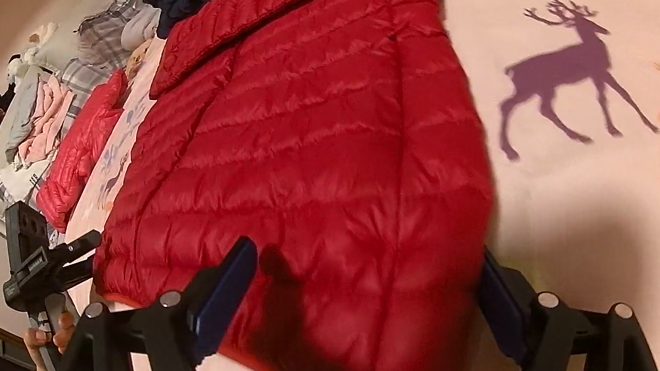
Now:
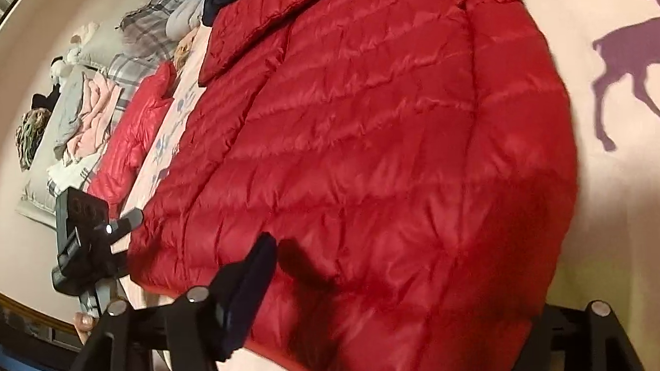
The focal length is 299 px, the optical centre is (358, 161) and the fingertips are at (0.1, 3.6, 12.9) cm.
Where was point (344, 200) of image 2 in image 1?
[281, 203]
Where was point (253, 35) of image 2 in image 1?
[204, 53]
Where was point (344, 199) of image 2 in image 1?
[282, 203]
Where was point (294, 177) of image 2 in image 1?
[237, 183]
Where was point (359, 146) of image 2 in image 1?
[298, 158]
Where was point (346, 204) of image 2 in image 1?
[285, 207]
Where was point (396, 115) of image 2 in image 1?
[330, 132]
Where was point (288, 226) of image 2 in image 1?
[231, 227]
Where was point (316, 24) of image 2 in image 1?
[263, 47]
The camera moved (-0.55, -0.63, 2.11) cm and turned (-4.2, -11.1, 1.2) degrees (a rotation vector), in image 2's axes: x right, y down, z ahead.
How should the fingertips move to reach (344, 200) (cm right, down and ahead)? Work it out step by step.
In image 1: (281, 203)
Lens distortion: small
Corrected for the turn = (281, 203) rotated by (4.2, 11.1, -1.2) degrees = (342, 181)
Parallax in y = 181 - 200 = -19 px
Pixels from centre = 181 - 161 = 20 px
Depth = (focal length × move down - pixels from centre × move ahead) / parallax = (299 × (-0.63) - 20 × 2.11) / (-19) = (-188.37 - 42.2) / (-19) = -230.57 / (-19) = 12.1 cm
Right of the camera = (x - centre x) × depth / focal length = (344 - 358) × 12.1 / 299 = -0.6 cm
Down from the camera = (y - centre y) × depth / focal length = (200 - 161) × 12.1 / 299 = 1.6 cm
Offset = (right, down, depth) - fingertips = (-0.6, 1.6, 12.1) - (0.1, 3.6, 12.9) = (-0.7, -2.0, -0.8) cm
Between the fingers? no
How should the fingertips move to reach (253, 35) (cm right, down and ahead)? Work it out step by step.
In image 1: (204, 53)
Lens distortion: too large to triangulate
Depth by eye ≈ 29.3 cm
Right of the camera ≈ -11.5 cm
Down from the camera ≈ -13.9 cm
Offset = (right, down, depth) - fingertips = (-11.5, -13.9, 29.3) - (0.1, 3.6, 12.9) = (-11.6, -17.5, 16.4) cm
Between the fingers? no
